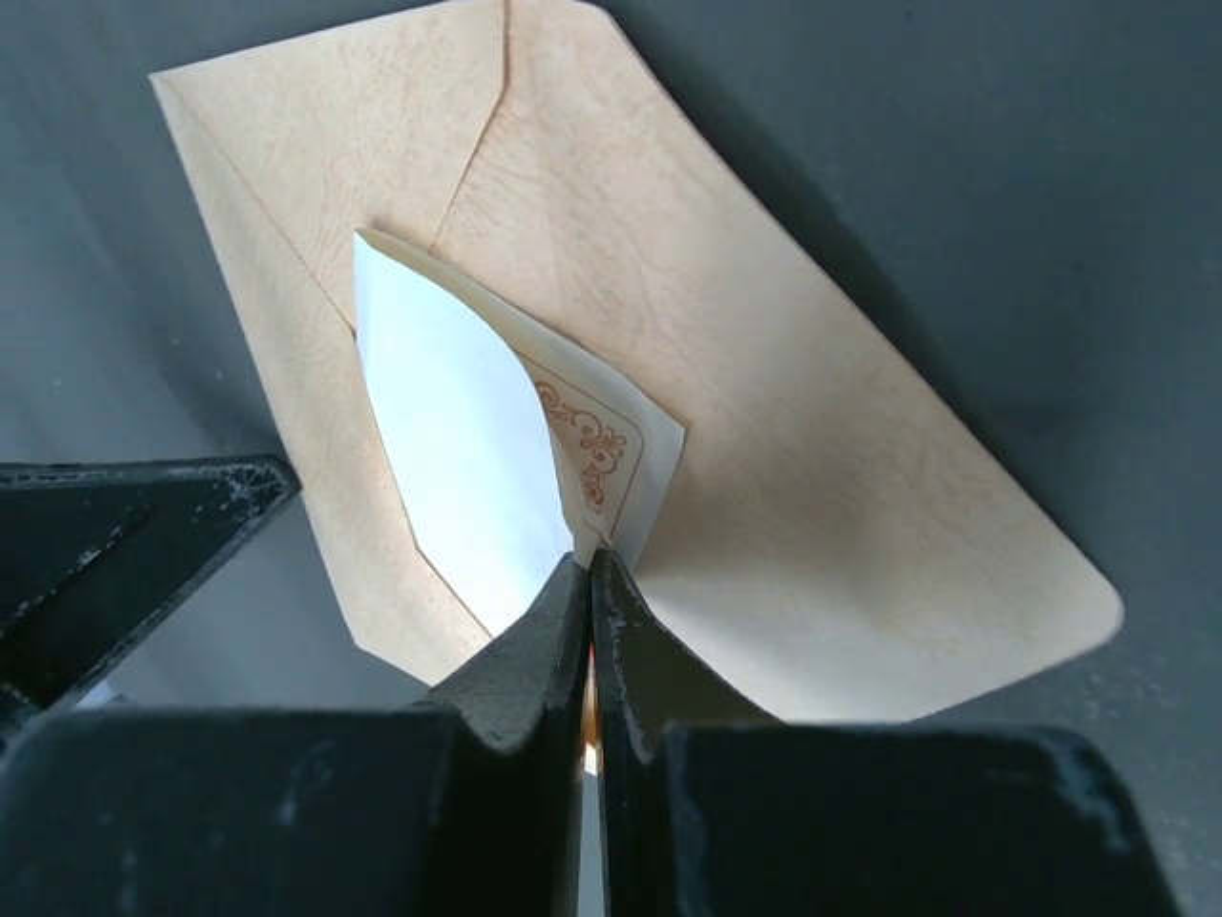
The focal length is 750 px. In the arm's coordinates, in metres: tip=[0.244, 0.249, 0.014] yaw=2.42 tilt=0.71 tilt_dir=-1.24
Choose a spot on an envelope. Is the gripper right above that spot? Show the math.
Envelope: pixel (802, 440)
Spot straight below the gripper: (602, 557)
Offset right in the picture ≈ 0.038 m
Offset up in the picture ≈ 0.040 m
Picture right, in the arm's axes = (cos(yaw), sin(yaw)) = (cos(2.42), sin(2.42)) = (-0.751, 0.661)
Picture up, in the arm's axes = (-sin(yaw), cos(yaw)) = (-0.661, -0.751)
Move = offset right · picture right + offset up · picture up = 0.038 · (-0.751, 0.661) + 0.040 · (-0.661, -0.751) = (-0.055, -0.005) m
Target = tip + move = (0.244, 0.249) + (-0.055, -0.005) = (0.189, 0.244) m
Length of the move = √((-0.055)² + (-0.005)²) = 0.055 m
Lined up (within 0.02 m)? 0.055 ≥ 0.02, so no
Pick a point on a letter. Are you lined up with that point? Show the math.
Letter: pixel (468, 449)
Spot straight below the gripper: (602, 557)
Offset right in the picture ≈ -0.032 m
Offset up in the picture ≈ 0.016 m
Picture right, in the arm's axes = (cos(yaw), sin(yaw)) = (cos(2.42), sin(2.42)) = (-0.751, 0.661)
Picture up, in the arm's axes = (-sin(yaw), cos(yaw)) = (-0.661, -0.751)
Move = offset right · picture right + offset up · picture up = -0.032 · (-0.751, 0.661) + 0.016 · (-0.661, -0.751) = (0.013, -0.033) m
Target = tip + move = (0.244, 0.249) + (0.013, -0.033) = (0.257, 0.216) m
Length of the move = √(0.013² + (-0.033)²) = 0.035 m
Lined up (within 0.02 m)? 0.035 ≥ 0.02, so no
